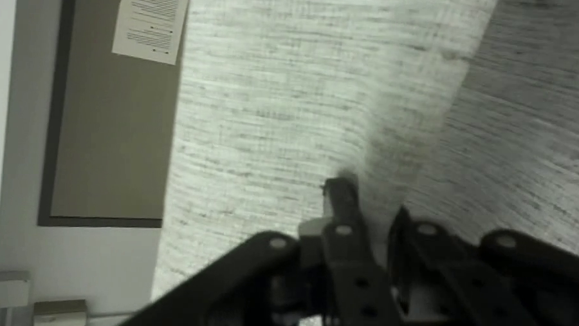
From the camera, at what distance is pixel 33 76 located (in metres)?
1.655

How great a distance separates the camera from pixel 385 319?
89 millimetres

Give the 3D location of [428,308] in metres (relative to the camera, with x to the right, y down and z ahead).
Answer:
(0.032, 0.034, 0.113)

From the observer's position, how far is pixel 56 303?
1.864 metres

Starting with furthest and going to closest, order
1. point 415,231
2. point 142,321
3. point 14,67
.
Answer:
point 14,67
point 415,231
point 142,321

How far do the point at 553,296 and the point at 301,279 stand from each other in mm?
58

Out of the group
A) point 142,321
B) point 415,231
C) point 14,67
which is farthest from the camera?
point 14,67

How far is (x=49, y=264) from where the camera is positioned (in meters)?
1.845

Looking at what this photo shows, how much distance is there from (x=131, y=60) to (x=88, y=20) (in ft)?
0.672

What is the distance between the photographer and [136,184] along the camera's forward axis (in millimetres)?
1927

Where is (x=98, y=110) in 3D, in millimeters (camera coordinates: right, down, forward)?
(-739, -203, 1785)

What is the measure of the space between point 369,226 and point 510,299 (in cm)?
6.3

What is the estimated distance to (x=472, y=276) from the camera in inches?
4.05

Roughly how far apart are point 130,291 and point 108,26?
1.119 meters

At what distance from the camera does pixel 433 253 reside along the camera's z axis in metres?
0.118

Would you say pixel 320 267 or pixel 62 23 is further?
pixel 62 23

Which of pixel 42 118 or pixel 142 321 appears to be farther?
pixel 42 118

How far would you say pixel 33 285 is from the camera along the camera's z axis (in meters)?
1.832

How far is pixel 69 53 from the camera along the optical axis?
1.690m

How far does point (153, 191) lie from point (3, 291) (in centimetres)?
65.9

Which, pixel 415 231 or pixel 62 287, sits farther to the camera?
pixel 62 287

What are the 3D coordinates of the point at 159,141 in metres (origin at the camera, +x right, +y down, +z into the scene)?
(-0.535, -0.089, 1.921)

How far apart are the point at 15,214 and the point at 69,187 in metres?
0.214
